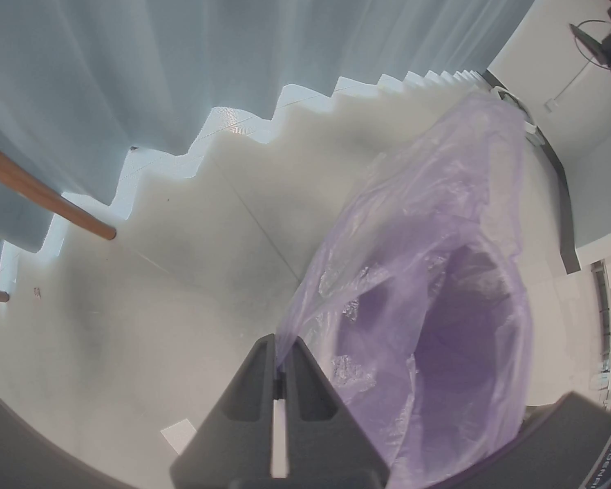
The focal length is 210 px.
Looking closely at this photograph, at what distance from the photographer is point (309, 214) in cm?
41.5

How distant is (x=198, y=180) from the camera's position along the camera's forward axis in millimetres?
377

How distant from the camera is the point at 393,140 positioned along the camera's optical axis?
0.55m

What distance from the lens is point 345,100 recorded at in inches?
21.99

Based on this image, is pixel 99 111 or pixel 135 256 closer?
pixel 99 111

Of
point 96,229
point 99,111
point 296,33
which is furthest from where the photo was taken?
point 296,33

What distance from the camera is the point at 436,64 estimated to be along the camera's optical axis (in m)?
0.67

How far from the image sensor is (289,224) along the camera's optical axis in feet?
1.30

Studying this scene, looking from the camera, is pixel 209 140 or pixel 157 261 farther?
pixel 209 140

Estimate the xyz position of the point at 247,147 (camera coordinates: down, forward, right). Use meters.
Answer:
(-0.214, 0.428, -0.123)

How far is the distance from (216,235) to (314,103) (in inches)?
17.92

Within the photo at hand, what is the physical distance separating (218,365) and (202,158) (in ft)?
1.30

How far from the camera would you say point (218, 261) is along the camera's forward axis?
0.34 meters

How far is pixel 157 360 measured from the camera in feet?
0.89

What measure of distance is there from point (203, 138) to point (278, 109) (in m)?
0.21

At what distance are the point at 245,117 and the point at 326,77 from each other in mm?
239

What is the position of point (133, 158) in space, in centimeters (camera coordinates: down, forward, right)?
(-18.9, 35.3, -37.5)

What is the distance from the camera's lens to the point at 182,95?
25.3 cm

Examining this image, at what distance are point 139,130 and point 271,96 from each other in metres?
0.27

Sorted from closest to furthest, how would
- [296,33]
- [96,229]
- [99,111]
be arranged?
[99,111], [96,229], [296,33]

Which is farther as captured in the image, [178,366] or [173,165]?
[173,165]

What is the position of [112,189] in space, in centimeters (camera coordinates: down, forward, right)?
(-9.6, 28.1, -34.7)

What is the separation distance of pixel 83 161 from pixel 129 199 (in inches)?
5.40
